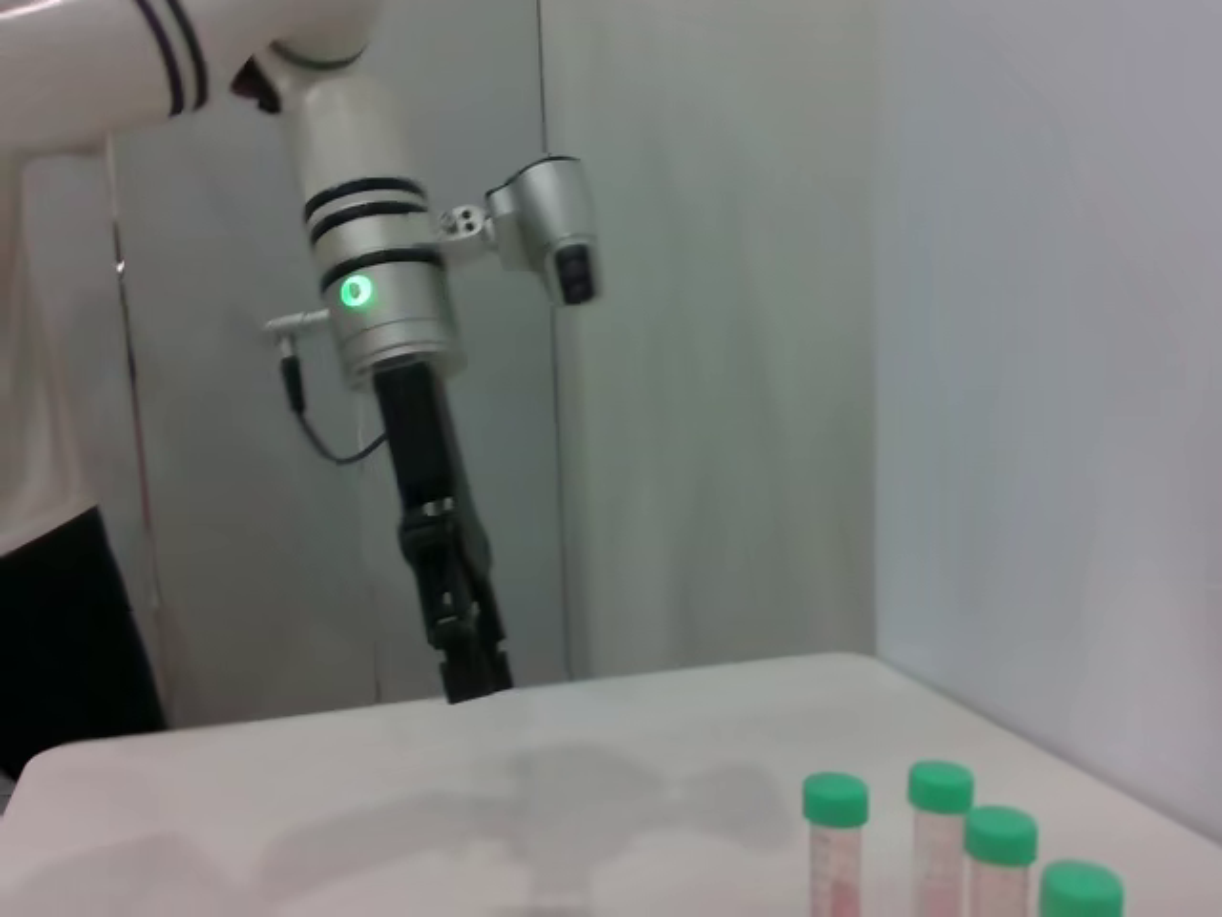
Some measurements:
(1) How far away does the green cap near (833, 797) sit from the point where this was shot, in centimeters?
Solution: 38.3 cm
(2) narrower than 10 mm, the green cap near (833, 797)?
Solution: nope
